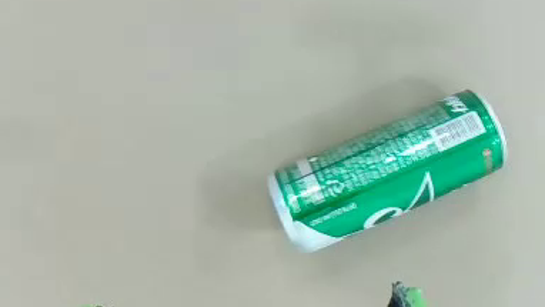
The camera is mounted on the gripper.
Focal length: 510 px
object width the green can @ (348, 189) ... 0.050 m
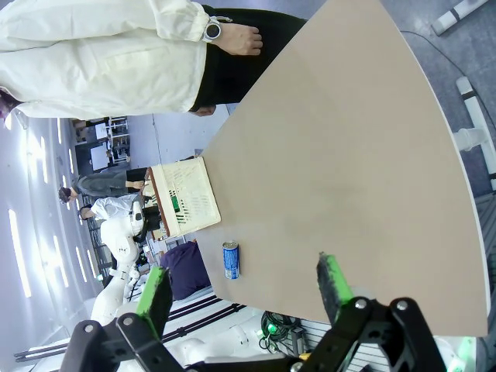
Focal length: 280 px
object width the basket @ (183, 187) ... 0.193 m
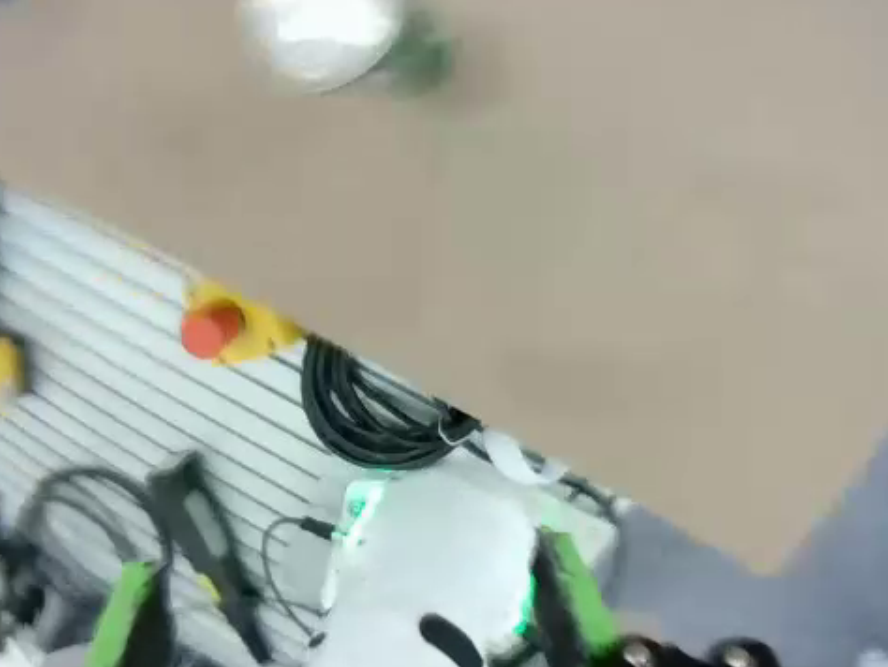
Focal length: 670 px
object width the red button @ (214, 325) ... 0.047 m
